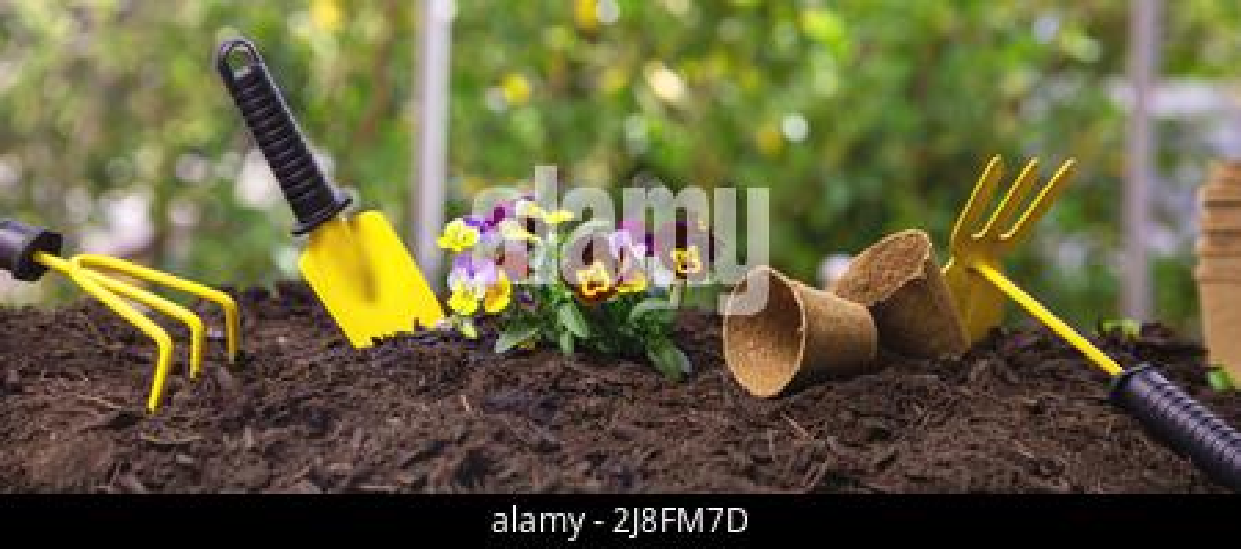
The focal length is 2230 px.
(1) 40 millimetres wide hole, the black tool handle near (279, 136) pass or not
A: Yes
B: No
Solution: A
(2) How long is the black tool handle near (279, 136) in actual size?
A: 186 millimetres
B: 67 millimetres
C: 112 millimetres
D: 308 millimetres
Solution: C
(3) Estimate the coir fiber pot near (792, 335)'s real width, not how big it looks in the image.
A: 279 millimetres
B: 184 millimetres
C: 121 millimetres
D: 80 millimetres
Solution: D
(4) Tell me how far into the scene the yellow garden trowel near (318, 208) sits, measured from the camera.
A: 743 millimetres
B: 1235 millimetres
Solution: B
(5) If you measured straight from the pansy plant near (569, 282) to the cultivator yellow tine near (175, 285) with a ruler, what would you get?
A: 95 millimetres
B: 204 millimetres
Solution: B
